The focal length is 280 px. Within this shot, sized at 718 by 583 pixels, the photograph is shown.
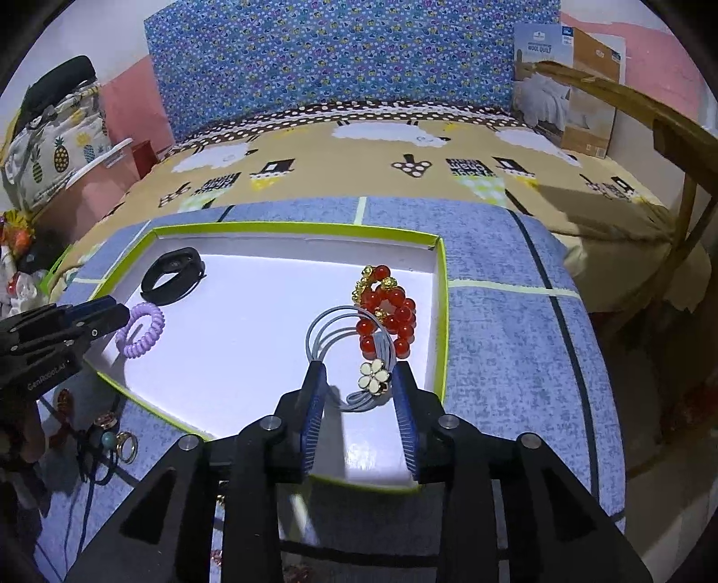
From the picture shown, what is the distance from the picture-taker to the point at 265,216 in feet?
0.841

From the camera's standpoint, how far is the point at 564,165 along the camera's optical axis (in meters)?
0.548

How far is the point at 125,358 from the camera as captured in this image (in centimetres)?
15.6

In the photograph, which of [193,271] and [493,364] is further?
[193,271]

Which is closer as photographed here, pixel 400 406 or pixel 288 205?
pixel 400 406

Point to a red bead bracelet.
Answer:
(387,309)

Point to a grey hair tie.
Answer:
[340,332]

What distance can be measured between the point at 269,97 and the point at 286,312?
122.7 centimetres

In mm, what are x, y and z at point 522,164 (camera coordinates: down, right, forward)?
(-331, 399, 522)

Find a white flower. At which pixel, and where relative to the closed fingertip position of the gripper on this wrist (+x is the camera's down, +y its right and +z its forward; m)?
(373, 376), offset (-0.001, 0.007, -0.003)

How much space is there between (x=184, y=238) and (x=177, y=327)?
9.8 cm

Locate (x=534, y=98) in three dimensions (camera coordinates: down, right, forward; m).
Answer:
(-0.805, 0.705, 0.698)

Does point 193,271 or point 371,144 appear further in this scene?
point 371,144

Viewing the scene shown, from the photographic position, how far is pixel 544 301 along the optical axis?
0.546 ft

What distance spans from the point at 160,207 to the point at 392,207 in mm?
545

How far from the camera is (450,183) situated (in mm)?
434

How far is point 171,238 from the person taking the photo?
0.226 m

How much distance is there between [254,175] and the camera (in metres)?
0.527

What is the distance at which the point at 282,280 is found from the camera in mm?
198

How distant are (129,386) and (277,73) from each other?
1264 mm
